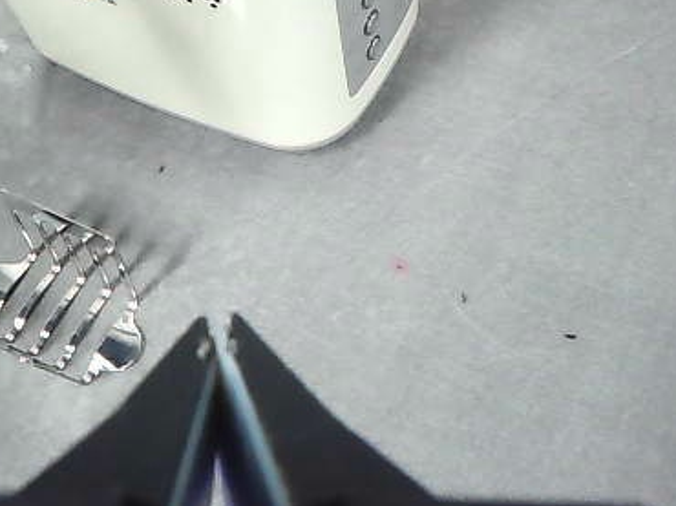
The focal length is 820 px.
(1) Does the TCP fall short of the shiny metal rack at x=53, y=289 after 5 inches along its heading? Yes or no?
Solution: yes
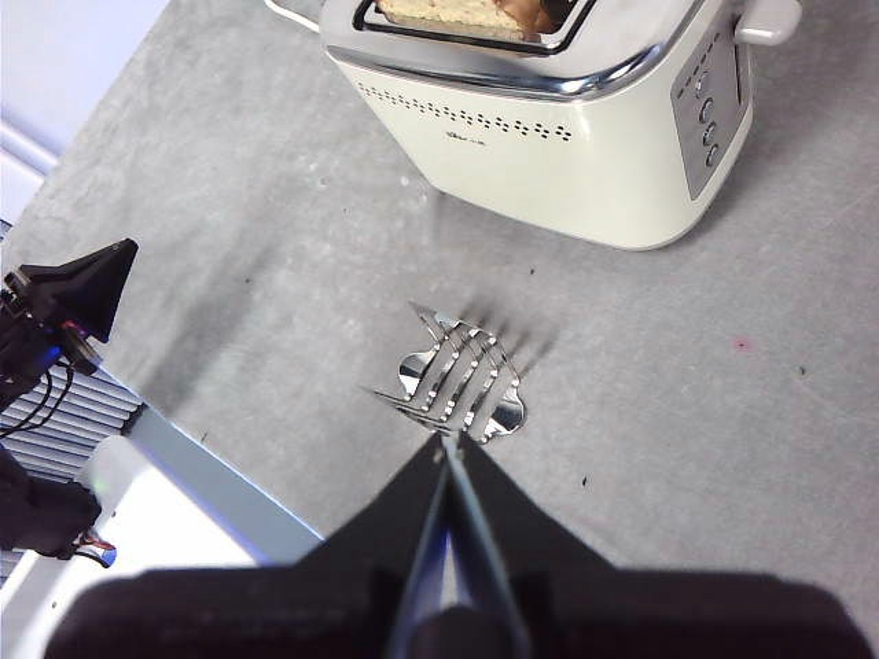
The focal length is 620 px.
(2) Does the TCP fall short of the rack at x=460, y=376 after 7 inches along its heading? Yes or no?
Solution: yes
